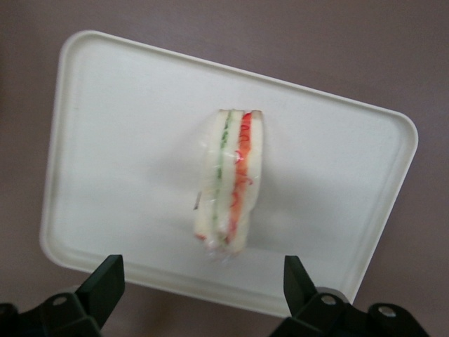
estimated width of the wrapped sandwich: 52 mm.
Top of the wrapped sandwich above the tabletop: 68 mm.
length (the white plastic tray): 389 mm.
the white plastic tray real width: 273 mm.
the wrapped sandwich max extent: 138 mm.
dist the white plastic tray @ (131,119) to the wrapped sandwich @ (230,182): 137 mm.
